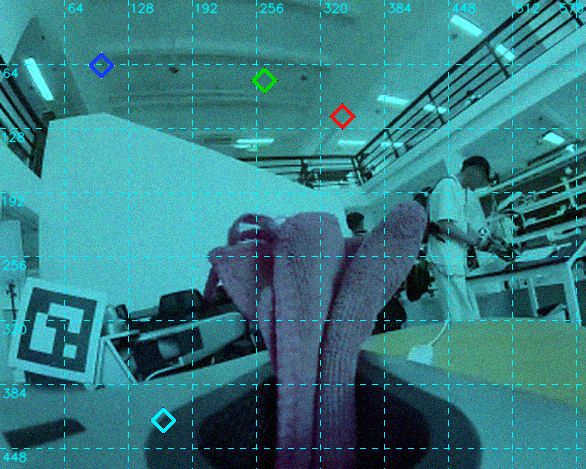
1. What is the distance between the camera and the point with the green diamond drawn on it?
5.5 m.
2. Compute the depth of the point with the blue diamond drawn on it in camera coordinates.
4.0 m.
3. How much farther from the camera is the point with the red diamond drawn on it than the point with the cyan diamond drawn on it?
5.8 m.
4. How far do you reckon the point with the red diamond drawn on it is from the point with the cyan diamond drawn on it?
6.6 m.
